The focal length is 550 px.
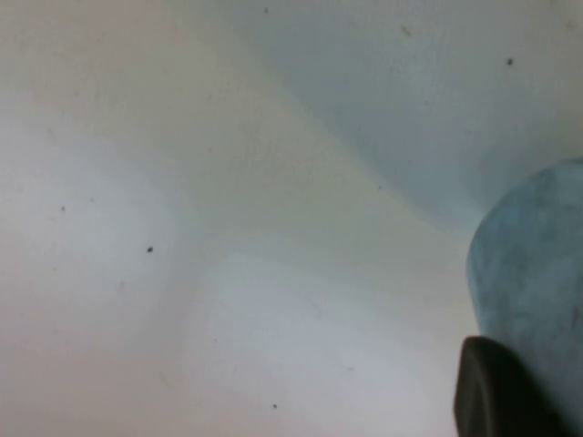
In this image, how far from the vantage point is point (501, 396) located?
91 millimetres

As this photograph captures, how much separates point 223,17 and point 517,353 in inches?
4.20

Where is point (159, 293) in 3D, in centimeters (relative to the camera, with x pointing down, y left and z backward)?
(2.3, 4.6, -19.8)

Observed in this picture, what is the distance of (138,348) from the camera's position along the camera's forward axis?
0.694 feet

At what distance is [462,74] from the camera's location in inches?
5.99

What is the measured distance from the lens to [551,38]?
0.15 m

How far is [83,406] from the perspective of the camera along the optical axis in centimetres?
23.2

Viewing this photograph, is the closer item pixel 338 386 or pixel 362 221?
pixel 362 221

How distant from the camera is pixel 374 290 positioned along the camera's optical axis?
7.71 inches

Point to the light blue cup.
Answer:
(533, 265)

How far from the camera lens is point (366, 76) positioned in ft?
0.50

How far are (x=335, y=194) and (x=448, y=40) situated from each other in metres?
0.06

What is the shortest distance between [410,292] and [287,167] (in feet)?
0.22

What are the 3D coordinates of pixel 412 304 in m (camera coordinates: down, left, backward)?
(0.027, -0.044, -0.199)

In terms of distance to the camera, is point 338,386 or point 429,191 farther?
point 338,386

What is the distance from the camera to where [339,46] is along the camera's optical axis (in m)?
0.15

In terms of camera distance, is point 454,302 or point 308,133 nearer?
point 308,133

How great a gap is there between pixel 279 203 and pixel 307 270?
29mm
